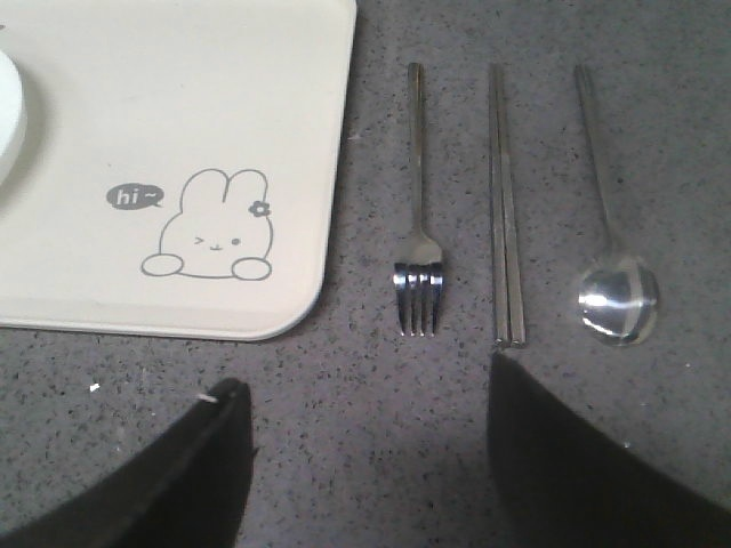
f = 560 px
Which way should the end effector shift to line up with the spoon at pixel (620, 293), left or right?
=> Right, I think.
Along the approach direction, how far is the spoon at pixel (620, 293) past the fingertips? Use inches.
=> Approx. 6.1 inches.
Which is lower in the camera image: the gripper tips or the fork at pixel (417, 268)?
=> In the camera image, the gripper tips appear lower than the fork at pixel (417, 268).
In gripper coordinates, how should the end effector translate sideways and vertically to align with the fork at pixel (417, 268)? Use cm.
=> To center the fork at pixel (417, 268) on the tool axis, the gripper moves 2.4 centimetres to the right and 3.3 centimetres down.
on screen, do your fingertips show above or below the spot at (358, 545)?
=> In the image, the fingertips are above the spot at (358, 545).
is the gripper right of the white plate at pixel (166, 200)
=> Yes
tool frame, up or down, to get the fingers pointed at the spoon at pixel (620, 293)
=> In the gripper's own frame, pointing straight at the spoon at pixel (620, 293) requires the gripper to move down.
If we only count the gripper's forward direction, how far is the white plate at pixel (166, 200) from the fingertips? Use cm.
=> 20.8 centimetres.
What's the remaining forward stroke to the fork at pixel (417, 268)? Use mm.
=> The fork at pixel (417, 268) is 167 millimetres ahead.
